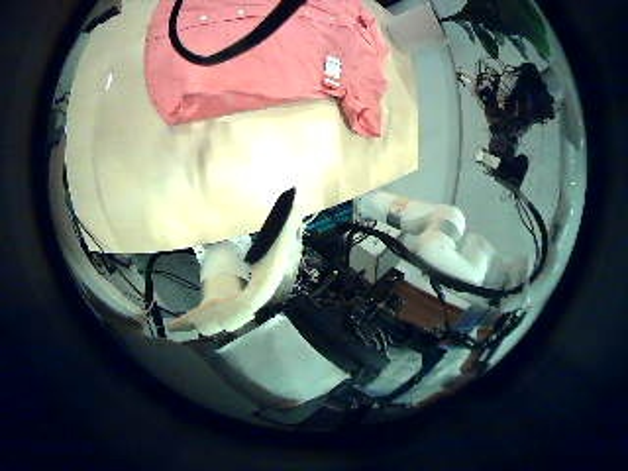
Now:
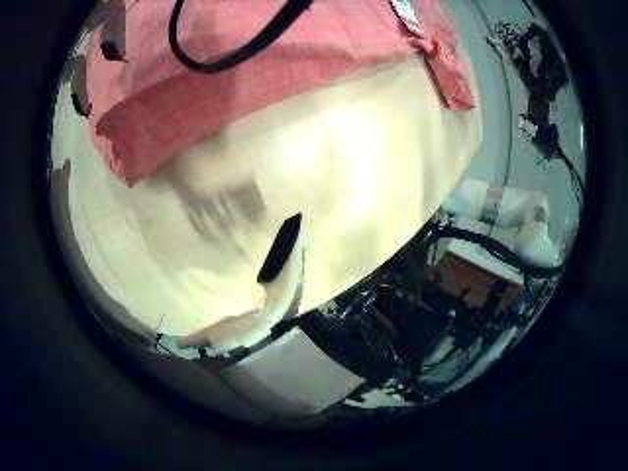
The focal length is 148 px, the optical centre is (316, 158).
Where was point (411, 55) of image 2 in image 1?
[326, 99]
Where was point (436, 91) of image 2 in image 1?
[345, 122]
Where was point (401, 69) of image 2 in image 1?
[315, 107]
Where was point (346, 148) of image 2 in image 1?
[267, 137]
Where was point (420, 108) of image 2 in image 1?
[323, 128]
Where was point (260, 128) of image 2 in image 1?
[233, 120]
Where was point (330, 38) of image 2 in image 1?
[272, 87]
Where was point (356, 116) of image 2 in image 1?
[275, 124]
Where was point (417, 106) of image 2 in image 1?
[320, 127]
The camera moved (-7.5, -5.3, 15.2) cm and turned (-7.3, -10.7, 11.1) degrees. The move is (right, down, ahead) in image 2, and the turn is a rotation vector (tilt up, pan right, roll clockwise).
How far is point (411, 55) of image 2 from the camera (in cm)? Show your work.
Match in image 1: (326, 99)
Lens distortion: too large to triangulate
Estimated depth ≈ 14.4 cm
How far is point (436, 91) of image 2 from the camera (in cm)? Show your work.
Match in image 1: (345, 122)
Lens distortion: too large to triangulate
Estimated depth ≈ 17.5 cm
